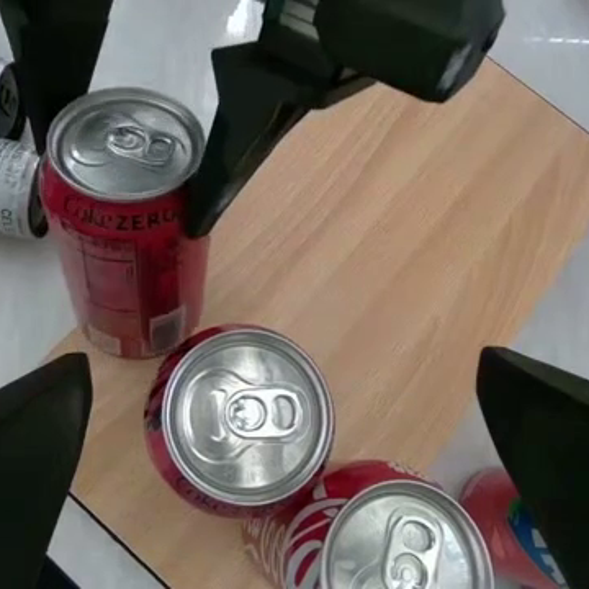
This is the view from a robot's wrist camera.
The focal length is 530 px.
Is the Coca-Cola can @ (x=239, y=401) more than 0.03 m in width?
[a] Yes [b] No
[a]

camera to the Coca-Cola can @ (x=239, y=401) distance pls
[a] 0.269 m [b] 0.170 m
[b]

